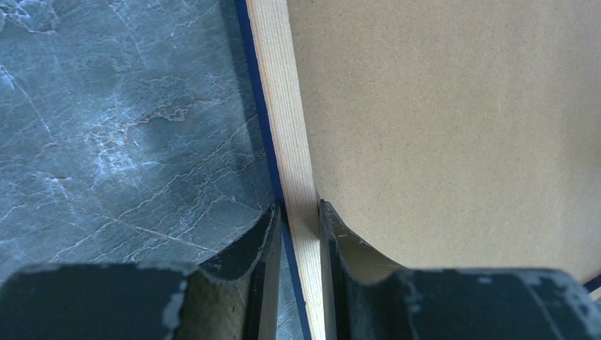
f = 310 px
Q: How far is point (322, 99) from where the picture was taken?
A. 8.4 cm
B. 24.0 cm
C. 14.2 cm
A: C. 14.2 cm
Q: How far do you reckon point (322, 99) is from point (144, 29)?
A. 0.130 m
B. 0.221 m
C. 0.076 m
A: C. 0.076 m
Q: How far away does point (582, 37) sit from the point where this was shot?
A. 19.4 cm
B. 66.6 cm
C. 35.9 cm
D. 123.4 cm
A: A. 19.4 cm
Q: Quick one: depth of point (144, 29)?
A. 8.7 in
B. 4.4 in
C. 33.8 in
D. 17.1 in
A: B. 4.4 in
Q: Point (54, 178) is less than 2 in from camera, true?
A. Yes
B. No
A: B. No
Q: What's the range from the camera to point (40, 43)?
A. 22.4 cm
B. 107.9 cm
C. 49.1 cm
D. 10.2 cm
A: D. 10.2 cm
